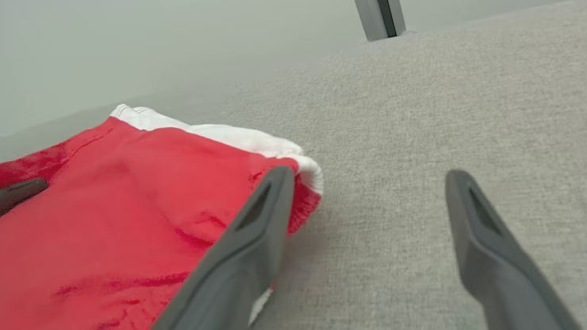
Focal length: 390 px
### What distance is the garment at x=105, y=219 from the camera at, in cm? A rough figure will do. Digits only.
22

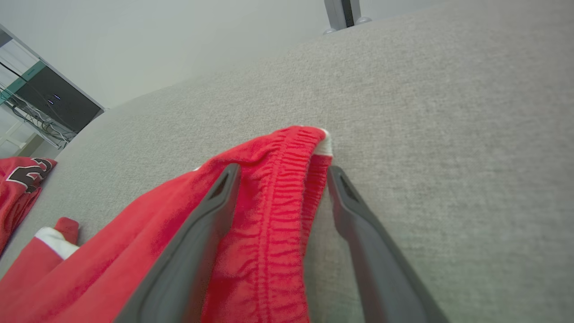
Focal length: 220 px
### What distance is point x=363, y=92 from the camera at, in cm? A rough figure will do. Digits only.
16

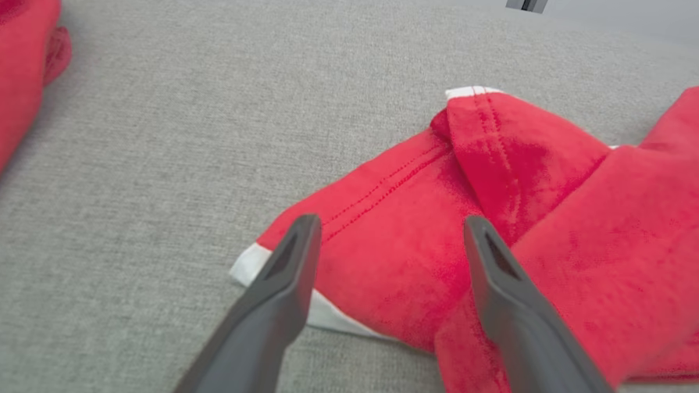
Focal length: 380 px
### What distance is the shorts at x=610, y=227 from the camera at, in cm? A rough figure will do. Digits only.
11

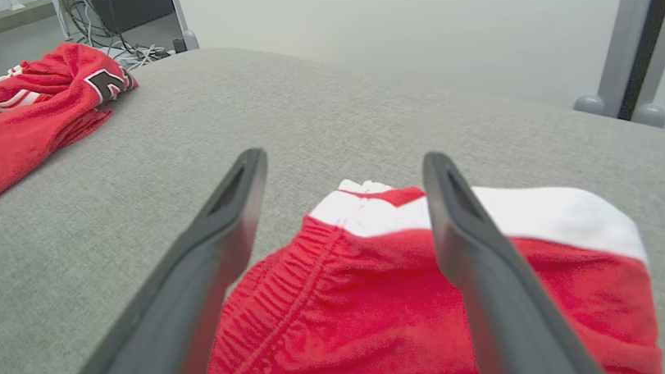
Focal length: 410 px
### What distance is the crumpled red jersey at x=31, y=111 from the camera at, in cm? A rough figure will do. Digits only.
36

